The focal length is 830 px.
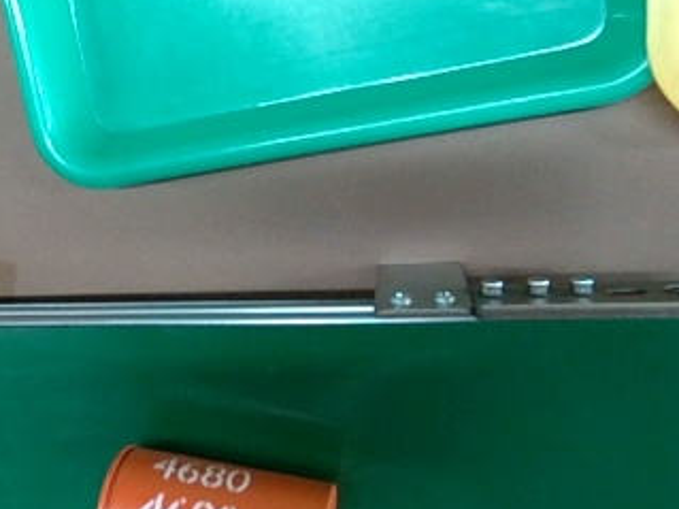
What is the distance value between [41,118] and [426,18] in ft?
0.533

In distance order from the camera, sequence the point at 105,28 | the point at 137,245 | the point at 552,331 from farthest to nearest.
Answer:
1. the point at 137,245
2. the point at 105,28
3. the point at 552,331

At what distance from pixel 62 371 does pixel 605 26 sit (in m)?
0.243

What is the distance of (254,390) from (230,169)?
0.334ft

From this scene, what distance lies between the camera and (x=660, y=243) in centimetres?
34.3

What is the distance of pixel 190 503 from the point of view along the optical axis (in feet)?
0.947

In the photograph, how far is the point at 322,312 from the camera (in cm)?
30.2

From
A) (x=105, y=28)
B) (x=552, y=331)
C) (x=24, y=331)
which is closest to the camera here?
(x=552, y=331)

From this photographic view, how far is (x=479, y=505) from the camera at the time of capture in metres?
0.305

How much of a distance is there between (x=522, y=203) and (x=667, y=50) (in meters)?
0.077

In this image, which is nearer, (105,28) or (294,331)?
(294,331)

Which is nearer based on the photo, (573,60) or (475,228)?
(573,60)

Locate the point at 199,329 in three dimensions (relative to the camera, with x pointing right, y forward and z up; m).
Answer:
(-0.052, 0.300, -0.027)

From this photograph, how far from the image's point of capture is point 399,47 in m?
0.334

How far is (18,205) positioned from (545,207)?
23.2cm

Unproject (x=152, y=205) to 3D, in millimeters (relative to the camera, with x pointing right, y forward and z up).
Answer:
(-84, 362, 22)

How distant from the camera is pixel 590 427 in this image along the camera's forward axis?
0.963ft

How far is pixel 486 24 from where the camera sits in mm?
329

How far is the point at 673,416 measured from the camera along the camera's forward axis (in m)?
0.290

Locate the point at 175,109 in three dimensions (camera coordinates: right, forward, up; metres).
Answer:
(-0.071, 0.349, 0.062)

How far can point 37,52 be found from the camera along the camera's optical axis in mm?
329

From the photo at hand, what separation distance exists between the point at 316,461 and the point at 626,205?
15.6cm

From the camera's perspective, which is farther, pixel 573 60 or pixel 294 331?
pixel 573 60
